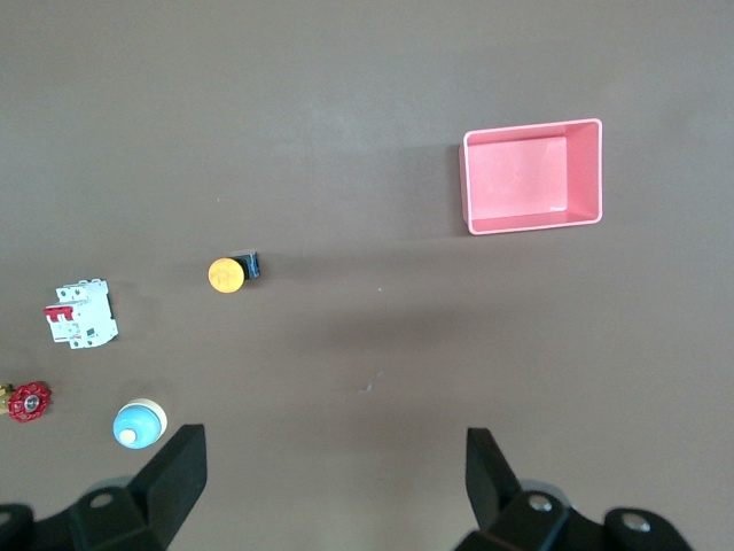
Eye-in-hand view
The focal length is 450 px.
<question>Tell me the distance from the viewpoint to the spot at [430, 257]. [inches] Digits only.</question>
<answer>22</answer>
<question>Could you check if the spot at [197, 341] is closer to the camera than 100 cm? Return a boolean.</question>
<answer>true</answer>
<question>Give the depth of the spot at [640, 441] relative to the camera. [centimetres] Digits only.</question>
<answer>60</answer>
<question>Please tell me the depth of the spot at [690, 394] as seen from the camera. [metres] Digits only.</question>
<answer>0.59</answer>
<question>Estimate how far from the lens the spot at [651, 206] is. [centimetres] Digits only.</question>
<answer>54</answer>
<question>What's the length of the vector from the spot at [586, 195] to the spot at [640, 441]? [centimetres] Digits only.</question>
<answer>36</answer>
